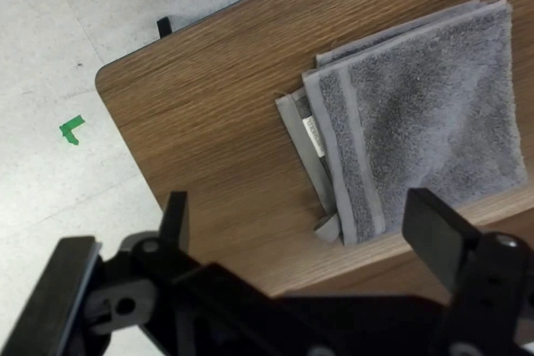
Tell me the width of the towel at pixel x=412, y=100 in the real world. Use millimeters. 167
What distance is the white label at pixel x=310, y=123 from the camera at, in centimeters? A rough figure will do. 37
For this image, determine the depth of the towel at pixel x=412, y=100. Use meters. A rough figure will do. 0.35
